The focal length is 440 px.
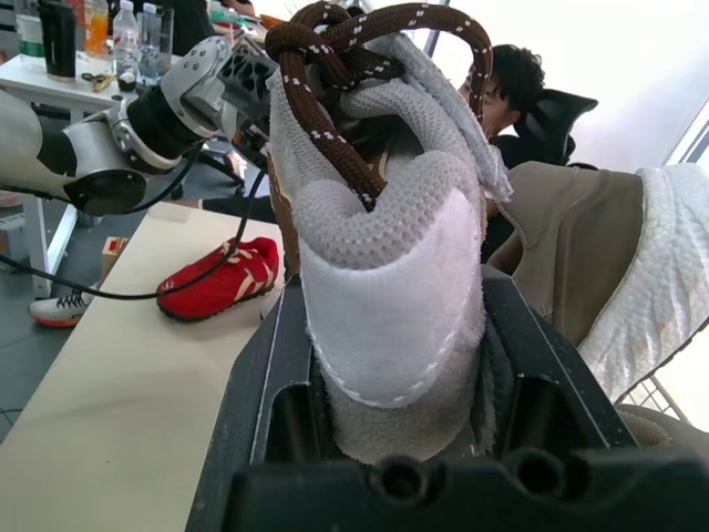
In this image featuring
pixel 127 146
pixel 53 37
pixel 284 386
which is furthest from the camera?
pixel 53 37

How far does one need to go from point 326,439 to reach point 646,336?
0.702 ft

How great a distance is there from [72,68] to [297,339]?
54.43 inches

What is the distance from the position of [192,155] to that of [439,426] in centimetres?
39.0

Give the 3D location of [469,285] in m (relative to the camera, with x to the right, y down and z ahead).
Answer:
(0.017, 0.003, 0.063)

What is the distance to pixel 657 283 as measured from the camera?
0.672 ft

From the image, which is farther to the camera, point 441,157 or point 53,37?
point 53,37

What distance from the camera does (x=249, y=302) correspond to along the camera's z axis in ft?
1.856

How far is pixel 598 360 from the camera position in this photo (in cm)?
22.9

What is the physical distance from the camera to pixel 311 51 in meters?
0.074

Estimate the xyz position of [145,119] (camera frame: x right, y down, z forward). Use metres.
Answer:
(-0.169, -0.120, 0.351)

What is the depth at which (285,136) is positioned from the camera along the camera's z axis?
0.075 meters

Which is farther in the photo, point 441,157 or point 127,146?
point 127,146

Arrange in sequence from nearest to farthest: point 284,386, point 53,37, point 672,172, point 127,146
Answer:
point 284,386
point 672,172
point 127,146
point 53,37

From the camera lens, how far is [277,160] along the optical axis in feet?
0.254

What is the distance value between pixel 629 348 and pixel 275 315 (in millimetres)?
217

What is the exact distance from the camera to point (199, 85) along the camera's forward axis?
320 mm

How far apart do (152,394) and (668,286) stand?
1.356ft

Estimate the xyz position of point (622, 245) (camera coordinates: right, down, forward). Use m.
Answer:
(0.134, -0.010, 0.212)

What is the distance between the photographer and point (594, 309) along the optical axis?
223 millimetres

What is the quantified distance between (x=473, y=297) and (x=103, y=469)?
1.253ft

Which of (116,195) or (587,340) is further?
(116,195)

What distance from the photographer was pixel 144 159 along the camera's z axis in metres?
0.367
